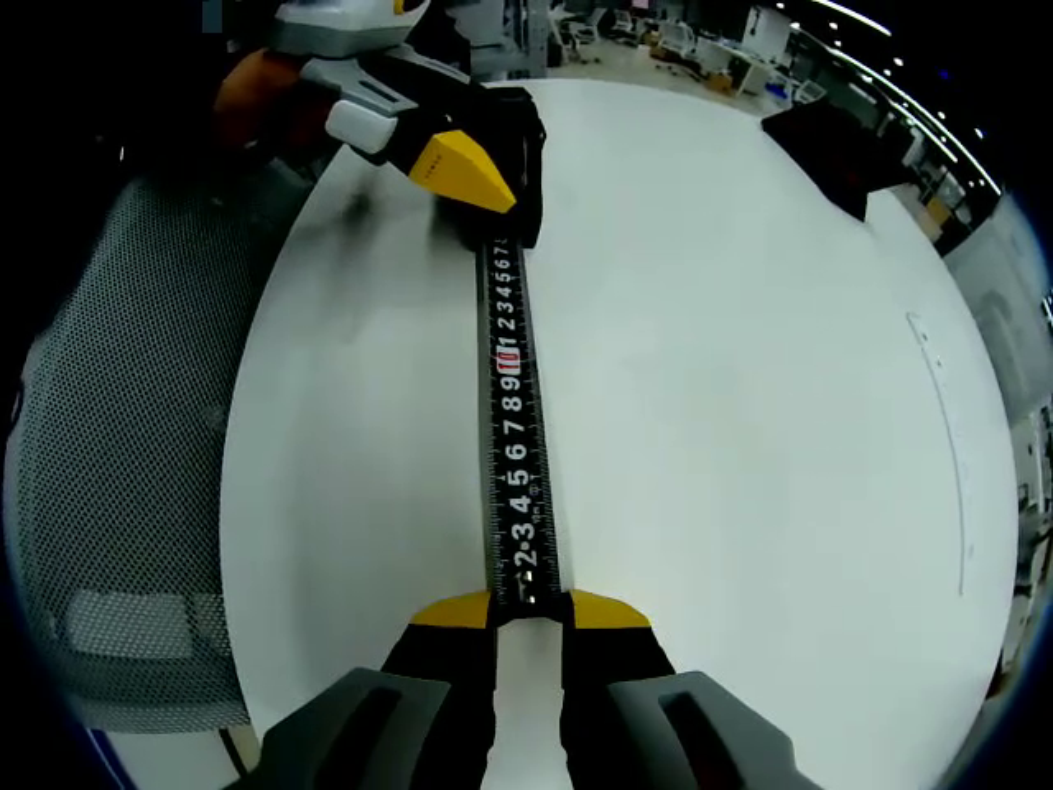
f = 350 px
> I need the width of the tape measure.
0.022 m
